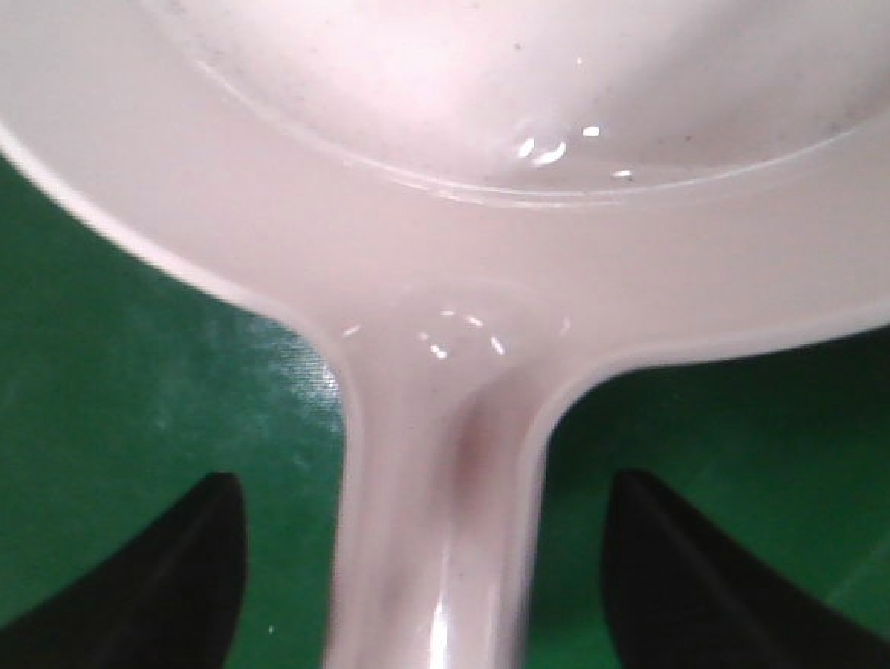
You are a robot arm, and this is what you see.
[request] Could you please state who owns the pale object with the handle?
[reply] The photo cannot show that.
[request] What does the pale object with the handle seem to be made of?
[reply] It seems to be made of a smooth, glossy material, possibly plastic or ceramic.
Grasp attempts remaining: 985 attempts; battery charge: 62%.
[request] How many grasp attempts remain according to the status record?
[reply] 985 attempts.
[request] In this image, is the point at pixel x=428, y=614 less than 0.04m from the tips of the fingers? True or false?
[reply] true
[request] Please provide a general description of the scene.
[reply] A pale, pinkish-white object with a wide, rounded, rimmed section and a narrow handle lies on a green surface. Bright reflections appear on the object, and a few dark specks are visible within its rounded section. Two dark, blurred gripper fingers appear at the bottom, one on each side of the handle.
